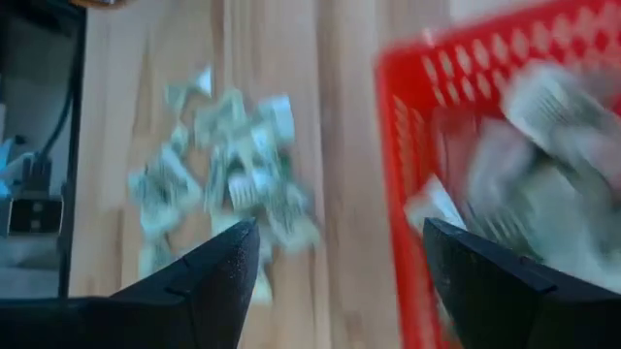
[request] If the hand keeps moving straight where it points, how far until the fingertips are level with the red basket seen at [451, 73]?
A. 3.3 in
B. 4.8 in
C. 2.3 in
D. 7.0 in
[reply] C
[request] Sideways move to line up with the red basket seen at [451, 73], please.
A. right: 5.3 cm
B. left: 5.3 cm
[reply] A
